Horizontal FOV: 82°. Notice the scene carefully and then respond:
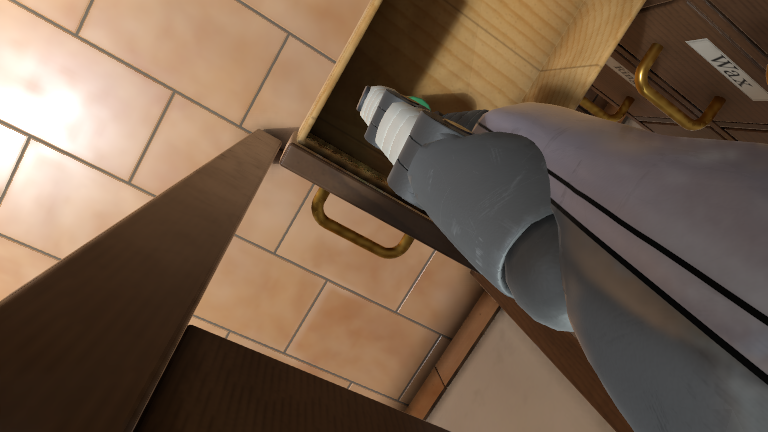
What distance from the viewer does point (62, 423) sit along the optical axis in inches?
4.03

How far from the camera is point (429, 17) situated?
29.8 centimetres

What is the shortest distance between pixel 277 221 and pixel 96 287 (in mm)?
706

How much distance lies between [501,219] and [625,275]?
27 millimetres

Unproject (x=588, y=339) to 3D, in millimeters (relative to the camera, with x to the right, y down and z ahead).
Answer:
(29, 18, 64)

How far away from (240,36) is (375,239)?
0.443m

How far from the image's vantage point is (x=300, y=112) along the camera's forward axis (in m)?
0.805

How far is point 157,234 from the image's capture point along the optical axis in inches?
8.37

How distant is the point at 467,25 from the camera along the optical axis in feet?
0.996

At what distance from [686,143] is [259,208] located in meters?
0.822

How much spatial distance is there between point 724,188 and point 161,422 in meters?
0.150

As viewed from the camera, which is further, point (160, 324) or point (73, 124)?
point (73, 124)

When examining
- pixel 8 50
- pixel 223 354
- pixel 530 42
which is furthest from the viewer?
pixel 8 50

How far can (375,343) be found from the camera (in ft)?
3.131

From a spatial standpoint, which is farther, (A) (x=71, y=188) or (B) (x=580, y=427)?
(A) (x=71, y=188)

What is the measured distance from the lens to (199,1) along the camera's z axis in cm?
73.3

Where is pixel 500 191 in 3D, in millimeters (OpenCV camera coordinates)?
(22, -5, 83)

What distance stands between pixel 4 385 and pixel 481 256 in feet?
0.371

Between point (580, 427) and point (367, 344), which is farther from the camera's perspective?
point (367, 344)

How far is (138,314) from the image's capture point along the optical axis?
152mm

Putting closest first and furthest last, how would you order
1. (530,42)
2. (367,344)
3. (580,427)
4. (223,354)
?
1. (223,354)
2. (530,42)
3. (580,427)
4. (367,344)

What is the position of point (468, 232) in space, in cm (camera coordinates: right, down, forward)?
(1.7, 0.3, 8.7)

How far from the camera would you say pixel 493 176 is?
0.085 meters
